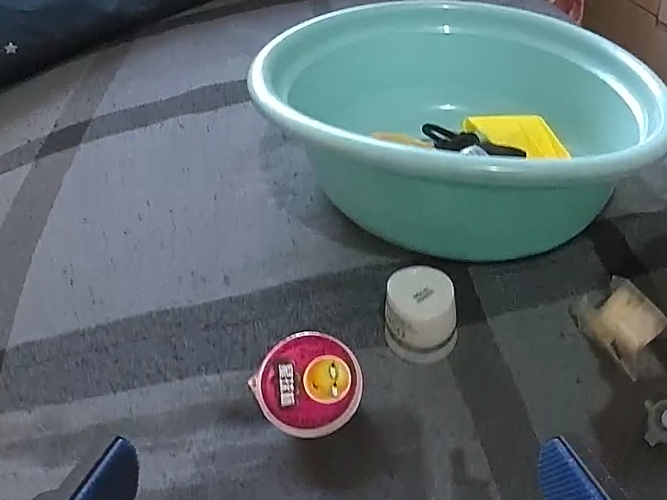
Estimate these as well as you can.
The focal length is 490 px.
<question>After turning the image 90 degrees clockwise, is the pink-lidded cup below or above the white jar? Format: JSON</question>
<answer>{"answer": "above"}</answer>
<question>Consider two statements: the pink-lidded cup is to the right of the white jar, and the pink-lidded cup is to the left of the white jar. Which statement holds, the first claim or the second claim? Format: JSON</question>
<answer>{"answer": "the second claim"}</answer>
